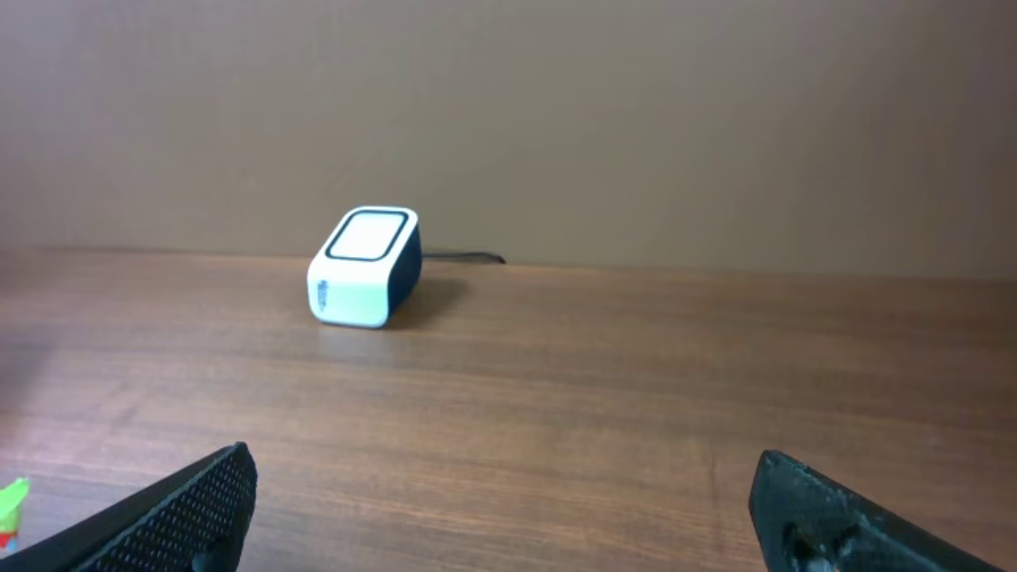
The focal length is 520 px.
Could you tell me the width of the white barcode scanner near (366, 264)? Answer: 11 cm
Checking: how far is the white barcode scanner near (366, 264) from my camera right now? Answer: 50 cm
